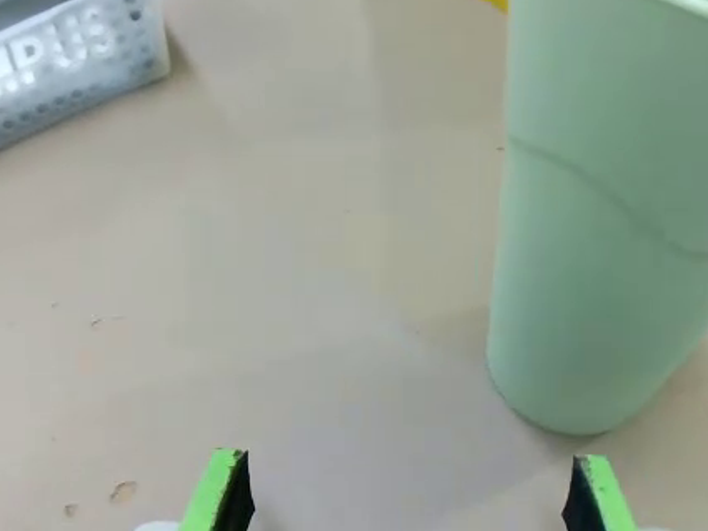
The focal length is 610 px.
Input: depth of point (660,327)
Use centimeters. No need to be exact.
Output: Roughly 13 centimeters.
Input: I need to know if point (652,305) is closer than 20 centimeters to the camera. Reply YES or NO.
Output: YES.
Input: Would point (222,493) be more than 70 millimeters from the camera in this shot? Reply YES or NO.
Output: YES.
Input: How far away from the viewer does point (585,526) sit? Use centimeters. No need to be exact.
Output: Roughly 11 centimeters.
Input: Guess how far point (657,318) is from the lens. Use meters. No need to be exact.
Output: Roughly 0.13 meters.
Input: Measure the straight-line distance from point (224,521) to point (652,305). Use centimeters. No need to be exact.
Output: Roughly 10 centimeters.
